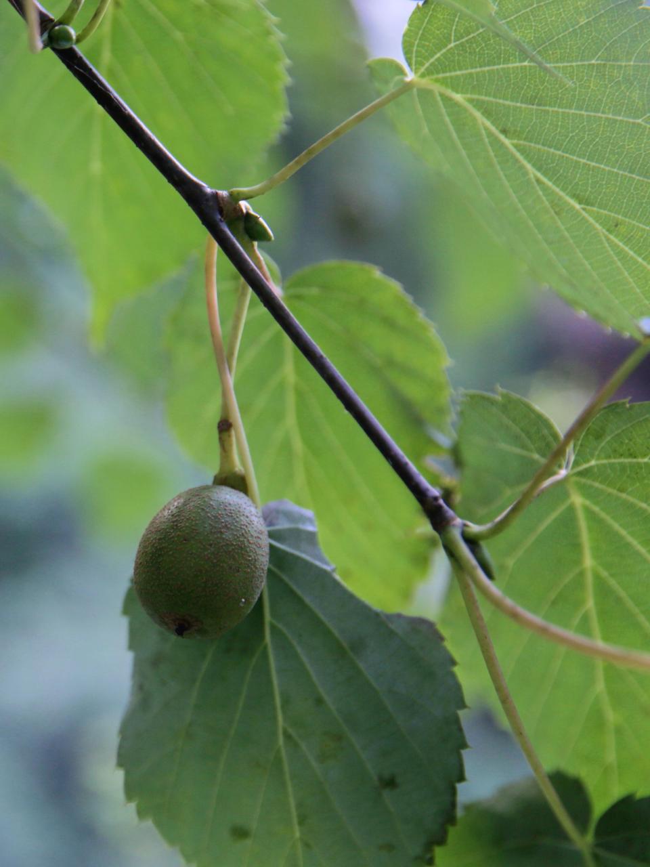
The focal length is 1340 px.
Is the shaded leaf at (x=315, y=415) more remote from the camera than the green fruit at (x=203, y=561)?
yes
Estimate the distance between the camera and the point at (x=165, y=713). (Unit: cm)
30.7
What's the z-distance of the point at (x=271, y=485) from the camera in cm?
36.9
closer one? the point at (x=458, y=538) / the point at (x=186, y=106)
point at (x=458, y=538)
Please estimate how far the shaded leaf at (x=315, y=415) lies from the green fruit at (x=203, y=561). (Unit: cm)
11.3
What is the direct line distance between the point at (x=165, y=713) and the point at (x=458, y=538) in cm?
8.2
